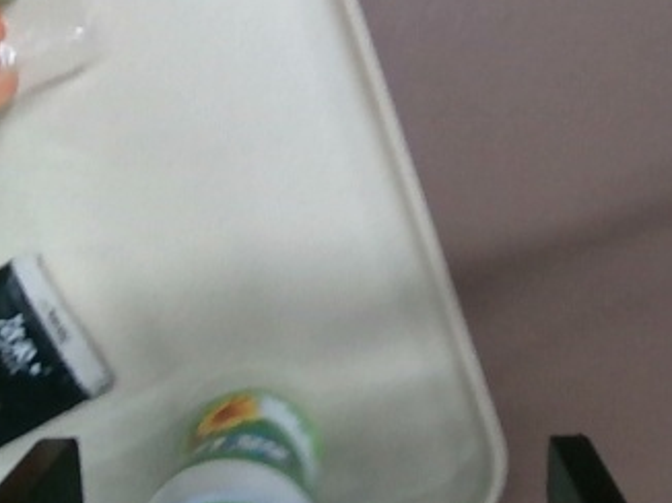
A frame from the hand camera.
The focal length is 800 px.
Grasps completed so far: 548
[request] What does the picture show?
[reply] A blurry wrist-camera view of a pale, rounded-corner surface holding a dark package with a white end and a green-labelled container with a white top, with part of a clear item and fingertips at the upper left and a brownish surface to the right.
[request] Distance between the point at 491,297 and the tray @ 260,192 please
Give it in centimetres.
[reply] roughly 9.5 cm
[request] I want to know how far the tray @ 260,192 is from the camera. Give it in centimetres.
[reply] I'd estimate 29.1 cm.
[request] Could you check if the point at 491,297 is closer to the camera than 17 cm? (yes/no)
[reply] No
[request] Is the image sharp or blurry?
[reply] Blurry
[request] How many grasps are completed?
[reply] 548 grasps
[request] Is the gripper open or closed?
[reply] It is open
